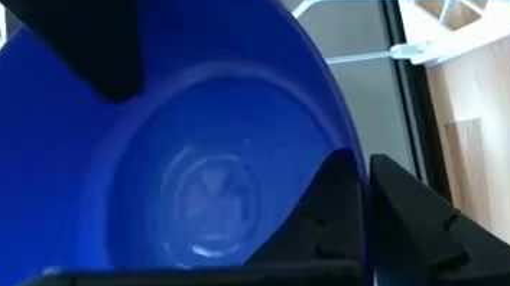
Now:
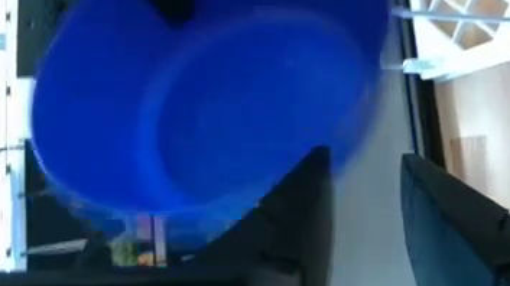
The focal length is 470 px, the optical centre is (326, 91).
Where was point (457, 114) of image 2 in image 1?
[450, 98]
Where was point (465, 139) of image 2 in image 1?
[460, 123]
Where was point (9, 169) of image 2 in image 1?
hidden
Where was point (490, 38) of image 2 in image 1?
[478, 16]
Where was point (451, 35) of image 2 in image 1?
[438, 16]
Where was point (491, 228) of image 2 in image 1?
on the gripper
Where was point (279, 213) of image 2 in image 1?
on the gripper
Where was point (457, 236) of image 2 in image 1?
on the gripper
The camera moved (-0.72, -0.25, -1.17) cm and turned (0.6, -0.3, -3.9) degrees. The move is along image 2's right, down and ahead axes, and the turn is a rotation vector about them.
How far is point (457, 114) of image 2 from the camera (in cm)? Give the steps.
Match in image 1: (450, 98)
Lens distortion: small
Corrected for the turn = (450, 98) rotated by (-0.6, 0.3, 3.9) degrees = (452, 111)
Parallax in x = 452 - 457 = -5 px, too small to triangulate
Depth ≈ 36.2 cm
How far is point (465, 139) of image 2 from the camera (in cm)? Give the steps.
Match in image 1: (460, 123)
Lens distortion: small
Corrected for the turn = (460, 123) rotated by (-0.6, 0.3, 3.9) degrees = (460, 137)
Parallax in x = 460 - 465 = -5 px, too small to triangulate
Depth ≈ 35.3 cm
